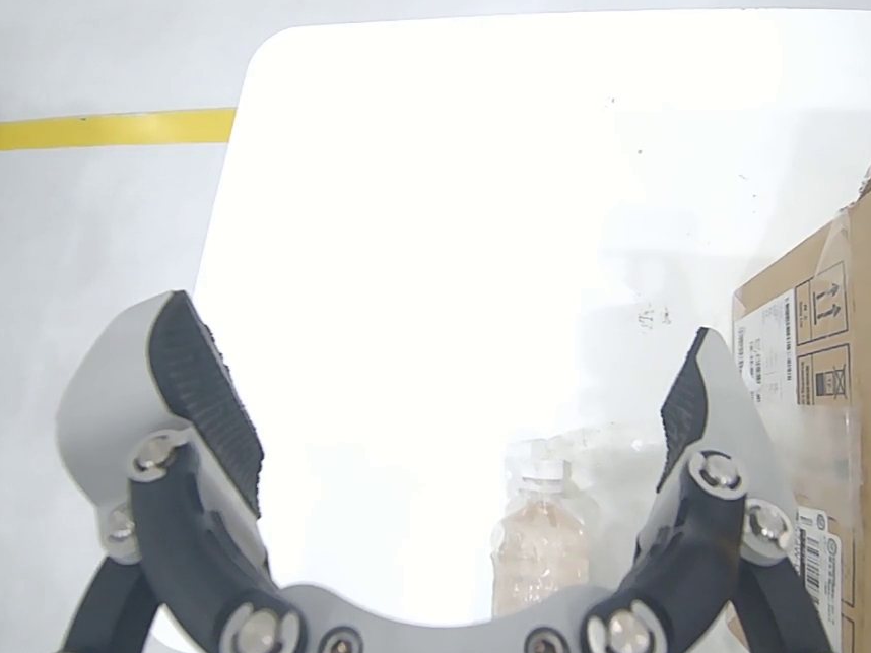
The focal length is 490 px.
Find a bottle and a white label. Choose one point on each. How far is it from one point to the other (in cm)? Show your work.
Bottle: at (541, 544), depth ≈ 32.1 cm
White label: at (766, 332), depth ≈ 29.2 cm
Offset in the image plane ≈ 19.4 cm
Depth offset = 32.1 − 29.2 = 2.9 cm
Total distance = √(offset in the image plane² + depth offset²) = √(19.4² + 2.9²) = 19.6 cm
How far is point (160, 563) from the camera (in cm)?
7.1
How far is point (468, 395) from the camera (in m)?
0.385
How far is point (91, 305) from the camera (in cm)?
122.1
